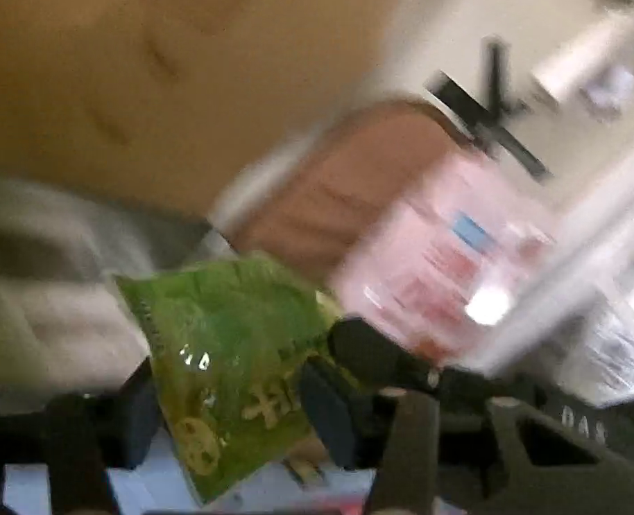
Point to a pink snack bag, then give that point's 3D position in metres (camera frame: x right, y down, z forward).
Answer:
(444,251), at (0.084, -0.003, 0.332)

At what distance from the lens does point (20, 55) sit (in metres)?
0.202

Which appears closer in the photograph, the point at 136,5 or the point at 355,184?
the point at 136,5

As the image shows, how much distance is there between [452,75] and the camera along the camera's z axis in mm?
344

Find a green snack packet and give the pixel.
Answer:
(229, 362)

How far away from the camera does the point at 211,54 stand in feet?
0.805

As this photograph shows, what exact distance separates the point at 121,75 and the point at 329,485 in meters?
0.299

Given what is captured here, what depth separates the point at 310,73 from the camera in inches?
10.89

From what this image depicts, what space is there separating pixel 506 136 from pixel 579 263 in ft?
0.874

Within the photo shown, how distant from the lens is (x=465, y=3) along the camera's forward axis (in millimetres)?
299

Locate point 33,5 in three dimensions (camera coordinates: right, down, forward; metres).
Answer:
(-0.123, -0.114, 0.186)

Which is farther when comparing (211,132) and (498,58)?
(498,58)

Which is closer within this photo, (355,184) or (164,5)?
(164,5)

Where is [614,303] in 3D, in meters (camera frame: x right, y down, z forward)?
(0.372, 0.057, 0.563)

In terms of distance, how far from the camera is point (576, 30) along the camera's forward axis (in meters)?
0.352

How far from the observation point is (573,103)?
36.7cm

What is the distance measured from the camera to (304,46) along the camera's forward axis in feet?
0.855

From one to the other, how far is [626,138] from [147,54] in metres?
0.538

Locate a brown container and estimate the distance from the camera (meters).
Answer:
[299, 203], 0.358 meters

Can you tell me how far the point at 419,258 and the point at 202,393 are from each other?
8.83 inches
